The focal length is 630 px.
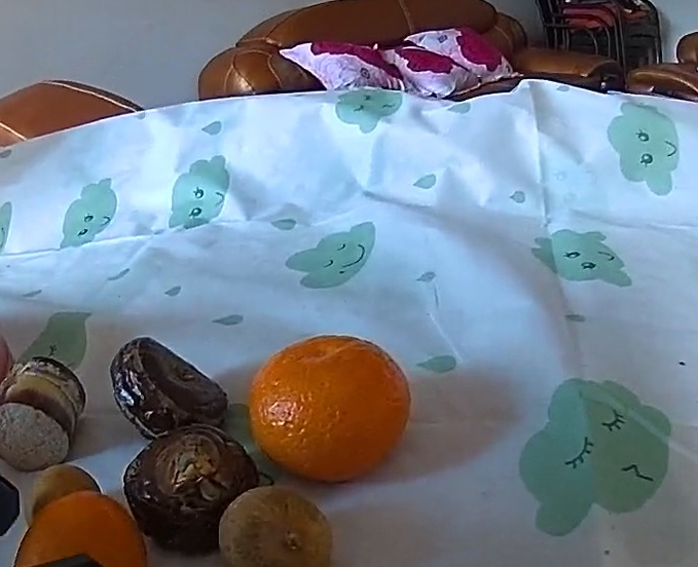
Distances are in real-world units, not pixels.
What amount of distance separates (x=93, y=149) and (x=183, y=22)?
8.099 ft

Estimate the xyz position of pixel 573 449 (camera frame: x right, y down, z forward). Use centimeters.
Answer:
(6.4, 4.5, 16.8)

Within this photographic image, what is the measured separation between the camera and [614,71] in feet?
10.883

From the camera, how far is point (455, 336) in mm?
242

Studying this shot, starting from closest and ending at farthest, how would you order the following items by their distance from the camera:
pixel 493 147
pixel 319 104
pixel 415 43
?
pixel 493 147 < pixel 319 104 < pixel 415 43

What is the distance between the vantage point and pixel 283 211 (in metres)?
0.393

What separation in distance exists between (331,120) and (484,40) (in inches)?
121.32

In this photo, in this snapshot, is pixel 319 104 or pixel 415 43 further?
pixel 415 43

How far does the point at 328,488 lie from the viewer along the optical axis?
177 millimetres

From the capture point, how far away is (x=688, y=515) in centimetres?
14.7

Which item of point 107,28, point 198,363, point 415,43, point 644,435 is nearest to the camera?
point 644,435

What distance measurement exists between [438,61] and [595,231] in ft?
8.873

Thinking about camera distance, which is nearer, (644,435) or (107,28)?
(644,435)

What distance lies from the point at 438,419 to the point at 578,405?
4.6cm

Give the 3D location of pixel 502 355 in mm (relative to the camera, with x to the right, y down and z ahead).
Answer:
(55, 25, 222)

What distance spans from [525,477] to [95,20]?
2717mm

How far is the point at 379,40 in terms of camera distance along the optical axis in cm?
291.3

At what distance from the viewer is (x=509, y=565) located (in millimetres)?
142

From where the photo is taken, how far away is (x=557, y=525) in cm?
15.0

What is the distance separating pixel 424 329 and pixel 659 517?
12.4cm

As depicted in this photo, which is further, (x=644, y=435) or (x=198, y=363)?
(x=198, y=363)

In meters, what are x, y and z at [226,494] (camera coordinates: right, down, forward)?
(-0.033, 0.056, 0.160)

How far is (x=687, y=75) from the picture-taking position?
2.997m
